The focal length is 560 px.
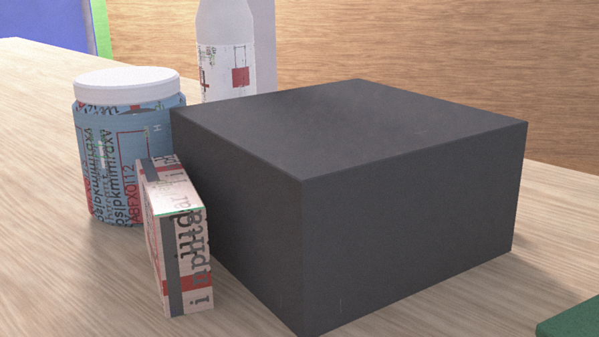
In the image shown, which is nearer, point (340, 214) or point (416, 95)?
point (340, 214)

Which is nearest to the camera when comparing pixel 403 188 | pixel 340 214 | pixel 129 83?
pixel 340 214

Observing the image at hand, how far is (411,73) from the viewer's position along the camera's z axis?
269.9 cm

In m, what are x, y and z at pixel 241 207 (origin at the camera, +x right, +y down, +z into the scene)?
(-0.035, 0.023, 0.336)

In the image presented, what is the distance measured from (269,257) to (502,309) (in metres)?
0.142

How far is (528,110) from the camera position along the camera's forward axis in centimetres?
265.5

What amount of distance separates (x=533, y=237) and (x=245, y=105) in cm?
23.3

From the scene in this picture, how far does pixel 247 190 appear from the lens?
0.323 metres

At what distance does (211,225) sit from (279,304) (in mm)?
88

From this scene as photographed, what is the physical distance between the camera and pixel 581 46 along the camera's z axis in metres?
2.513

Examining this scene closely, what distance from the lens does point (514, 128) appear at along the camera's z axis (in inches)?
13.93

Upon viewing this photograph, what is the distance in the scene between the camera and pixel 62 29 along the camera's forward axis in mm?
1947

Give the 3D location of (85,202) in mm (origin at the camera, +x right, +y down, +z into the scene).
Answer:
(-185, 29, 486)

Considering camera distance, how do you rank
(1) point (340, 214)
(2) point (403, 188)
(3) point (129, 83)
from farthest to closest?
(3) point (129, 83)
(2) point (403, 188)
(1) point (340, 214)

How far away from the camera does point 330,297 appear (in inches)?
12.01

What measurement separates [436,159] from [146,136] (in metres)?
0.213

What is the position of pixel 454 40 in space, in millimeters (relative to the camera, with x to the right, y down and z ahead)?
(721, -597, 2608)

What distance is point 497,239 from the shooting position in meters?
0.380

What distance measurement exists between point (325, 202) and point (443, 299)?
0.372 feet

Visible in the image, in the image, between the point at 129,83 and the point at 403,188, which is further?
the point at 129,83

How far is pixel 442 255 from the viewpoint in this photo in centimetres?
35.1

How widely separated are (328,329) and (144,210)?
0.152 meters

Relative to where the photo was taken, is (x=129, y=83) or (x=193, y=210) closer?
(x=193, y=210)
